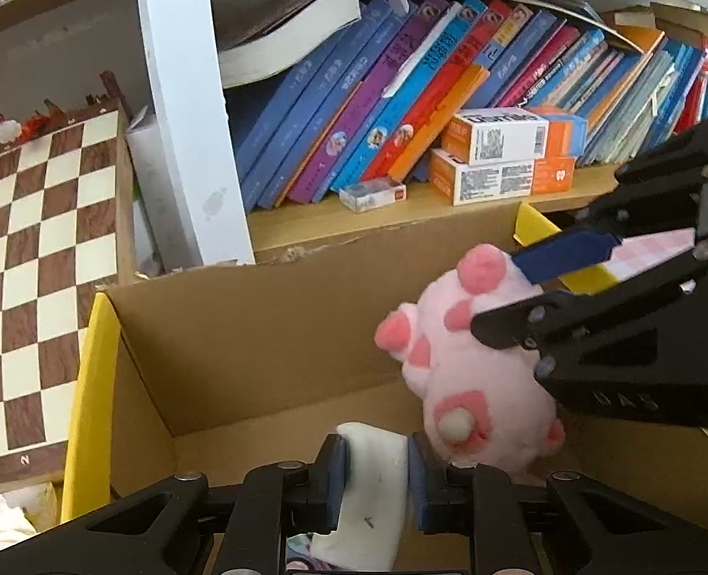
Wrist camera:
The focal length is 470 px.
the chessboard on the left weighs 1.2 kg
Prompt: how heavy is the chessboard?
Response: 1.2 kg

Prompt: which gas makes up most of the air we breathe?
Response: nitrogen

Prompt: What is the distance between the white shelf post at (185, 101) and the chessboard at (35, 288), measured point to point?
Response: About 0.156 metres, straight-line.

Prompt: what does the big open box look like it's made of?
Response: cardboard

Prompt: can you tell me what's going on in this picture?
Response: black robot grippers are reaching into an open box, with one by a pink plush toy and another holding something white, in front of a shelf of books.

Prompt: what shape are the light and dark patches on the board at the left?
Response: squares

